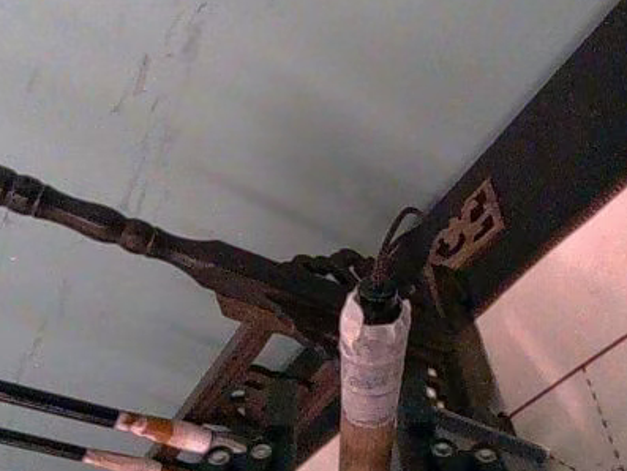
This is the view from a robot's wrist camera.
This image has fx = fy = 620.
How far does the camera sit from point 563,465?
1: 109 mm 2: 158 mm 3: 328 mm 4: 227 mm
=> 4
Which sits further from the lens, the brush at 367,433 or point 212,109?
1: point 212,109 2: the brush at 367,433
=> 1
What's the camera's distance to point 308,248?
1: 599 mm 2: 402 mm 3: 1335 mm 4: 895 mm
=> 2
